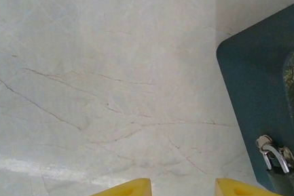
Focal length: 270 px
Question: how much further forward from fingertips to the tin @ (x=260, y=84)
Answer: around 4.0 in

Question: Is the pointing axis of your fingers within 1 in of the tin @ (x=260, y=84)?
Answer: no

